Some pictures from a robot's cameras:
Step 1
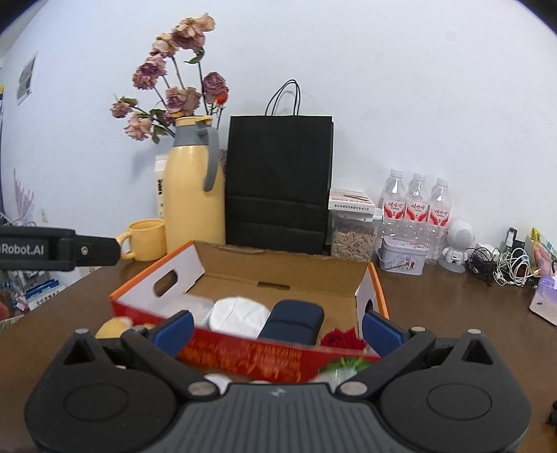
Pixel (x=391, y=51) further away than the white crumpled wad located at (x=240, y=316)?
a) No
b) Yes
b
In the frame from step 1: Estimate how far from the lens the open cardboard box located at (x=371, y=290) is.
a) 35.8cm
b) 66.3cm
a
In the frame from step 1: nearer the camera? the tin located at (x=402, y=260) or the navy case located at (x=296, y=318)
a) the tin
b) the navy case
b
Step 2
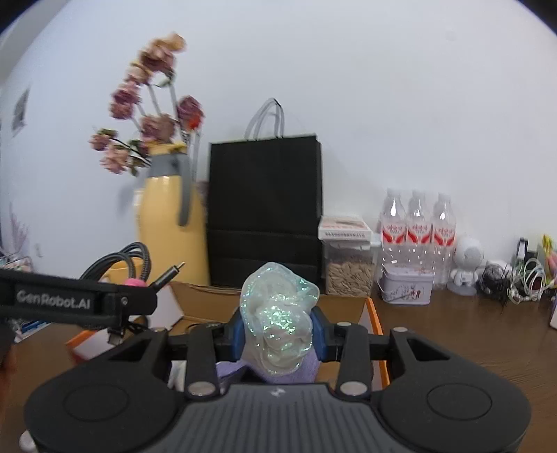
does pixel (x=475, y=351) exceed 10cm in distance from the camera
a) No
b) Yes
b
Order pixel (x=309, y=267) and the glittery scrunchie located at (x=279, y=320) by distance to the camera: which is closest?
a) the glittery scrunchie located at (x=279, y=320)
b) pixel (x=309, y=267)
a
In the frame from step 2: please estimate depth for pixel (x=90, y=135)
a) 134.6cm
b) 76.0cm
b
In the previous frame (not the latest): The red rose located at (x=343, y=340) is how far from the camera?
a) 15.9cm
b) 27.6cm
b
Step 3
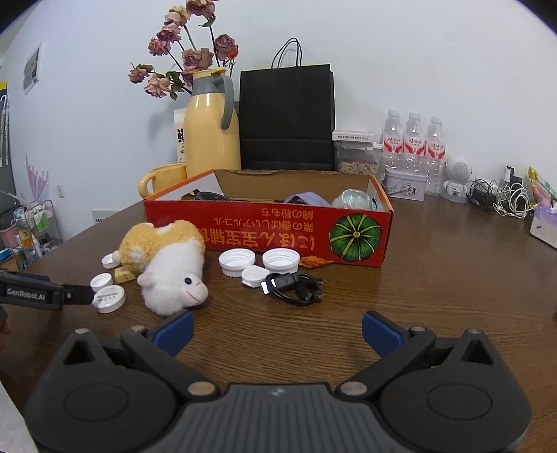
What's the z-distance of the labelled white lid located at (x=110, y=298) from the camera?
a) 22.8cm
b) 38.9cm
a
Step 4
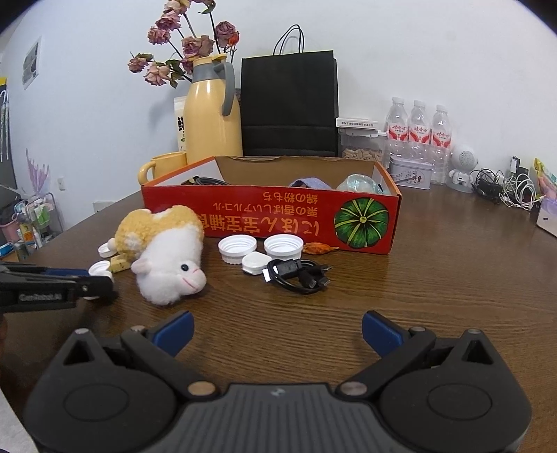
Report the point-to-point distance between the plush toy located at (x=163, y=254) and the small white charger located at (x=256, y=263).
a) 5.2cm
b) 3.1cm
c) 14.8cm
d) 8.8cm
d
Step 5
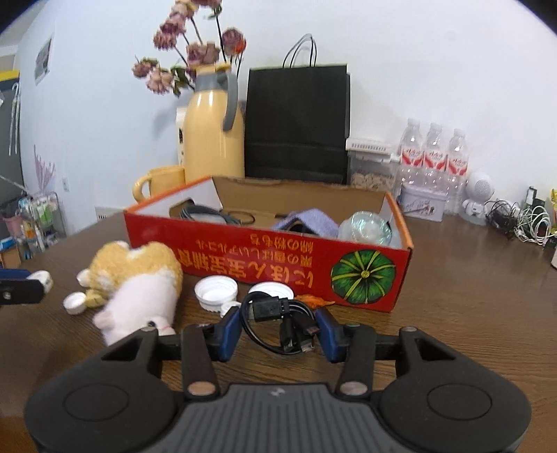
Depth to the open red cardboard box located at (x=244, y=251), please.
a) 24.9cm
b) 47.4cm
a
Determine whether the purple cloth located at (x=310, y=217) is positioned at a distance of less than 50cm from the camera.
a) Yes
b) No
a
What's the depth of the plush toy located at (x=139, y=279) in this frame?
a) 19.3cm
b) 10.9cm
a
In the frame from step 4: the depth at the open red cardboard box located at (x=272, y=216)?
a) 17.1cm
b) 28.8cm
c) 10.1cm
b
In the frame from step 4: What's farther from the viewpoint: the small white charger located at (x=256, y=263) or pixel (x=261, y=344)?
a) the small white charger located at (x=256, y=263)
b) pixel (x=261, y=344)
a
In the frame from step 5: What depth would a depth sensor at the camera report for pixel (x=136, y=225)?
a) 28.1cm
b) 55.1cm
a
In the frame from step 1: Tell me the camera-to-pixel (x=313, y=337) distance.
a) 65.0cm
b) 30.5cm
b
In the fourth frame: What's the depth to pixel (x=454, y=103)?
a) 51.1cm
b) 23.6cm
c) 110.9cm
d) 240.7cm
a
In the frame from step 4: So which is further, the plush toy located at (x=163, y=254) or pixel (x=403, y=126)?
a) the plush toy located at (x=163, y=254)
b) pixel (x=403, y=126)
b
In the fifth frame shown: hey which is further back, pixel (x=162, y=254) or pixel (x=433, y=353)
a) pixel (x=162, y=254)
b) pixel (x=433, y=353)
a
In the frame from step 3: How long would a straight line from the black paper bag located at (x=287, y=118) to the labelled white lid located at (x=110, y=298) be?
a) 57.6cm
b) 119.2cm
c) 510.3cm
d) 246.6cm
a
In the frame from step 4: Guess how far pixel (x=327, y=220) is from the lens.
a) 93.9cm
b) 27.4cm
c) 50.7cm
b
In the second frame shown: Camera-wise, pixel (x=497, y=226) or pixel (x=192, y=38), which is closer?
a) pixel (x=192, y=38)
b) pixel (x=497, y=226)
b
